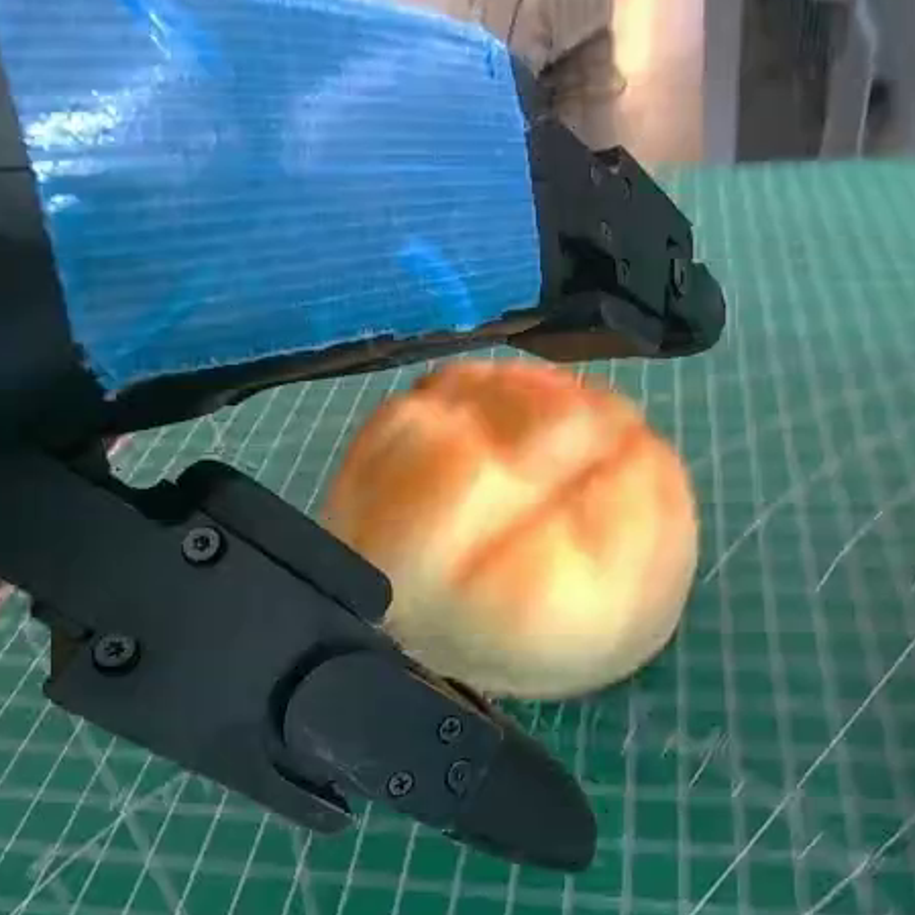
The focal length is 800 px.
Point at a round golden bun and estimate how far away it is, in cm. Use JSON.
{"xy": [516, 526], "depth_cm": 14.3}
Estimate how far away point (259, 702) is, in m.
0.080
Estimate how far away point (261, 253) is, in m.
0.063
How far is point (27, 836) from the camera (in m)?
0.148
